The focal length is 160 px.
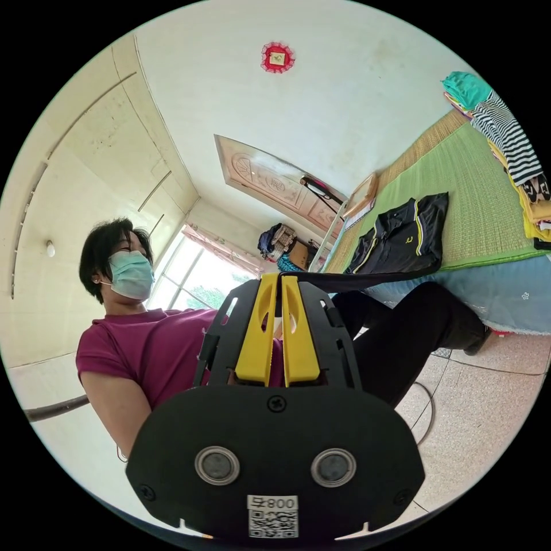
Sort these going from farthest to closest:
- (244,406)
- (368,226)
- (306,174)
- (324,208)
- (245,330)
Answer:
(324,208) → (306,174) → (368,226) → (245,330) → (244,406)

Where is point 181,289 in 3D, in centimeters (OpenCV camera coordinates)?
(-220.6, 24.8, 328.8)

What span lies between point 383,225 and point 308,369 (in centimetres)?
86.6

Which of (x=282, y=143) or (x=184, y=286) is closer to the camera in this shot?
(x=282, y=143)

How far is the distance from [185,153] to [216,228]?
162.8 cm

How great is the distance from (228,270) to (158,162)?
8.118ft

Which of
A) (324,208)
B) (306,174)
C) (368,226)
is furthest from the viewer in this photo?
(324,208)

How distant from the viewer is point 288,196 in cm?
203.1

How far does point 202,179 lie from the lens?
2.448 meters

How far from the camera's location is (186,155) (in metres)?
1.902

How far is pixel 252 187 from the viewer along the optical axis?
223.9 centimetres

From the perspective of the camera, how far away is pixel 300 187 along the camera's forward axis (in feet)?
5.733

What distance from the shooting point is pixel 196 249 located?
3363mm

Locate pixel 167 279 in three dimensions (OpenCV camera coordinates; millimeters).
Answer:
(-2584, 12, 3252)

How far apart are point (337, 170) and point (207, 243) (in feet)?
9.224

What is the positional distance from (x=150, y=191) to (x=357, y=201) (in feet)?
9.404

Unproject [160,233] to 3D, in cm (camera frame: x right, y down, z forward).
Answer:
(-233.8, -90.0, 265.3)

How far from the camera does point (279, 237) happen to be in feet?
8.381

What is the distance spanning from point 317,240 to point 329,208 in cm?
83.0

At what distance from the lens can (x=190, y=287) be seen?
3326 millimetres

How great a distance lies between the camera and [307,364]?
0.062m

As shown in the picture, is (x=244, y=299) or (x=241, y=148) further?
(x=241, y=148)

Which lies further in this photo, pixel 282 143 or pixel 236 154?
pixel 236 154
